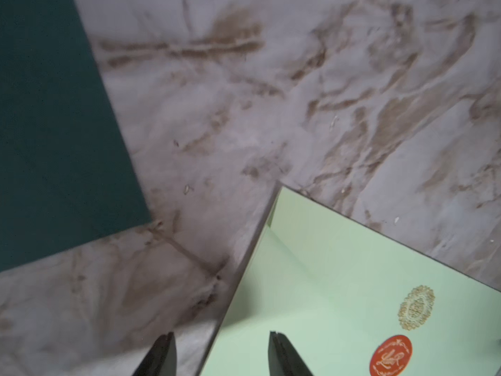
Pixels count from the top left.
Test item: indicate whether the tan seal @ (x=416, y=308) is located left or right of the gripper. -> right
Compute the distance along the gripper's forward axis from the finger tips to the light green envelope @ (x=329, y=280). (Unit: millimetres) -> 28
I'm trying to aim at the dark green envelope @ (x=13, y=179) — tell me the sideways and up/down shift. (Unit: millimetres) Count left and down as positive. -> [67, -63]
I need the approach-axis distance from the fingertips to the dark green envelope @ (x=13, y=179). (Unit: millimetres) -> 9
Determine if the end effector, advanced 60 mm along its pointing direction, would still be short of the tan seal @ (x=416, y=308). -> no
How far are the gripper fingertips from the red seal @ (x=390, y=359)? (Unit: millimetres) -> 117
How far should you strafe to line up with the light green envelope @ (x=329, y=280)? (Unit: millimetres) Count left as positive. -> -53
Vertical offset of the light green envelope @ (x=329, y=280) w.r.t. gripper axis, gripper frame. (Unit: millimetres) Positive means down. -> -6
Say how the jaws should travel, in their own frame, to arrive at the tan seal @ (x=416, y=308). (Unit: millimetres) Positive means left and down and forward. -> [-112, 22, 37]
